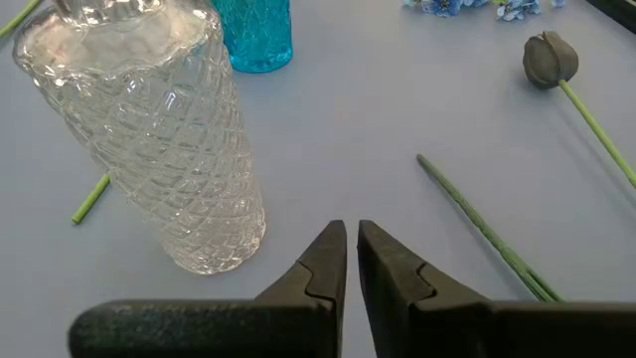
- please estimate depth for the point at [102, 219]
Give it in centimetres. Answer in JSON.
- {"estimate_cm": 19}
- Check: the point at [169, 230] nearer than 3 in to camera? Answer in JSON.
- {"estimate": false}
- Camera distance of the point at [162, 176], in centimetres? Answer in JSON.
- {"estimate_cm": 11}
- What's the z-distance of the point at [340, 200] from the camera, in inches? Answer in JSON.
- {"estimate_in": 8}
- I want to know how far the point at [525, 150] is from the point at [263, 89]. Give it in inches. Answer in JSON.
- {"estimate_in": 8}
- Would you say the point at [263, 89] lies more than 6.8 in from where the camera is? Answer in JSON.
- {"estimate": true}
